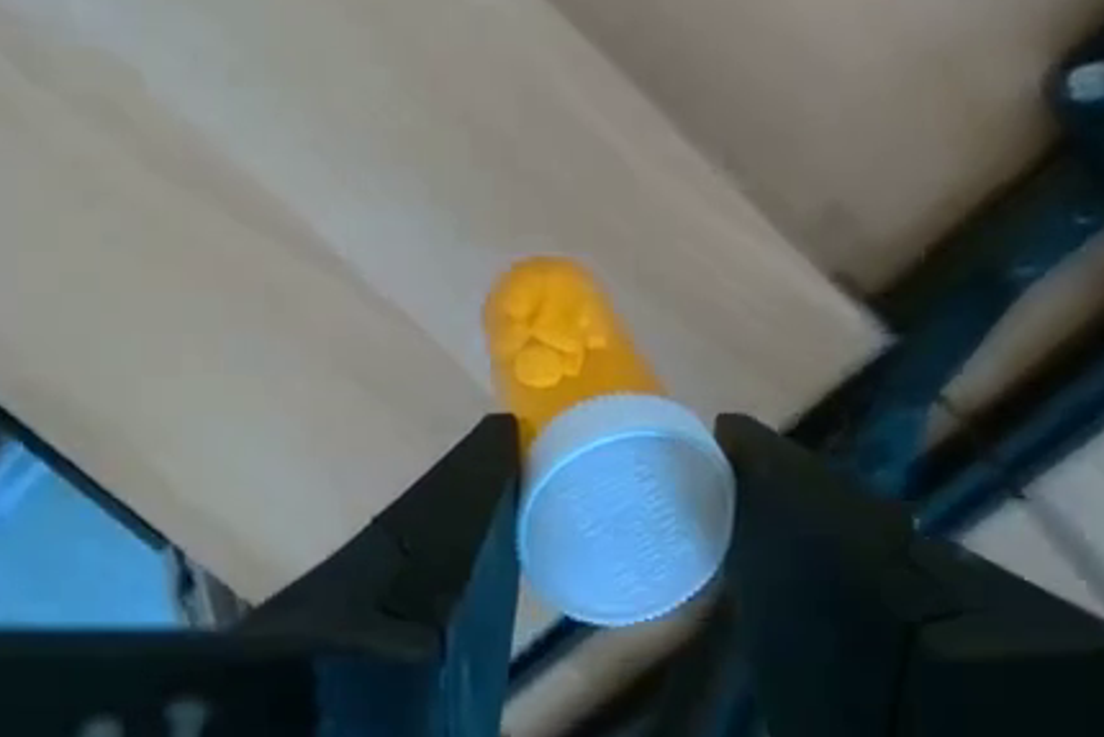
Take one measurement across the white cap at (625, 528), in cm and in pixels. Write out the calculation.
Real size ≈ 2.6 cm
Edge pixels: (625, 396), (625, 622)
Size in pixels = 622 - 396 = 226 px
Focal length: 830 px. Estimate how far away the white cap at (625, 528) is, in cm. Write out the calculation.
Depth = focal length · real size / size in pixels = 830 · 2.6 / 226 = 9.5 cm
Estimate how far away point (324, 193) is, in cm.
22.3
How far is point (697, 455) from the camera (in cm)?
8.8
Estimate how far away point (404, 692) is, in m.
0.046
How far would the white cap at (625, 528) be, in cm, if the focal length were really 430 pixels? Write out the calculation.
Depth = focal length · real size / size in pixels = 430 · 2.6 / 226 = 4.9 cm
